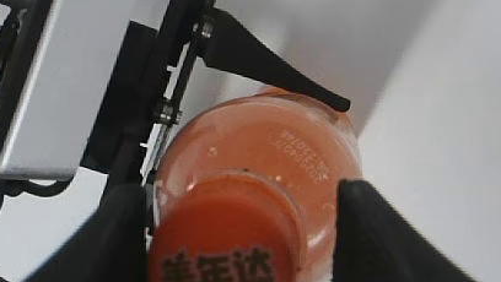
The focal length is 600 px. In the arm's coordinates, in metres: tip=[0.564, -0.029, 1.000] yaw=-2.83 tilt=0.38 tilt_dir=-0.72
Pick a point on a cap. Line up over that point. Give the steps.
Cap: pixel (224, 275)
Spot straight below the gripper: (243, 229)
Error right in the picture ≈ -0.002 m
Error up in the picture ≈ -0.007 m
Picture right, in the arm's axes = (cos(yaw), sin(yaw)) = (cos(-2.83), sin(-2.83)) = (-0.952, -0.307)
Picture up, in the arm's axes = (-sin(yaw), cos(yaw)) = (0.307, -0.952)
Move = error right × picture right + error up × picture up = -0.002 × (-0.952, -0.307) + (-0.007) × (0.307, -0.952) = (0.000, 0.007) m
Goal = tip + move = (0.564, -0.029) + (0.000, 0.007) = (0.564, -0.022) m
Length of the move = √(0.000² + 0.007²) = 0.007 m
Already lined up (within 0.02 m)? 0.007 < 0.02, so yes
